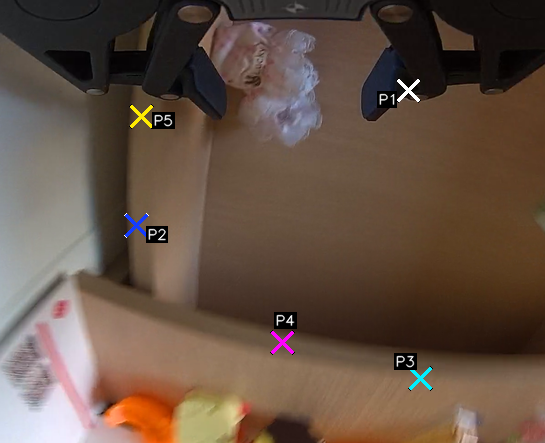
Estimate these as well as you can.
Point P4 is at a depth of 6.8 inches.
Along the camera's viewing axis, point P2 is 7.2 inches out.
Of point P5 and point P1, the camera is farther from point P5.
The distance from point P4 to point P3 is 3.2 inches.
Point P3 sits 6.5 inches from the camera.
